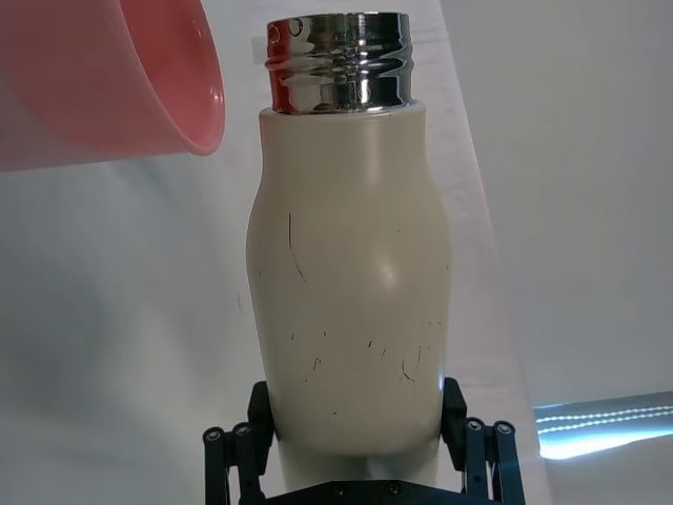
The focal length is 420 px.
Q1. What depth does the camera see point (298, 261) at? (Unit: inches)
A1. about 4.6 in

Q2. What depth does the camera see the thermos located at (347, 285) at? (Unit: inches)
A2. about 4.5 in

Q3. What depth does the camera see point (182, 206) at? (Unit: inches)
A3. about 11.9 in

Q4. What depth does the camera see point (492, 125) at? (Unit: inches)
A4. about 28.0 in

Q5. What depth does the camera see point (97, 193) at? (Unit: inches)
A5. about 8.1 in

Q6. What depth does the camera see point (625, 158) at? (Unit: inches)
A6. about 27.6 in

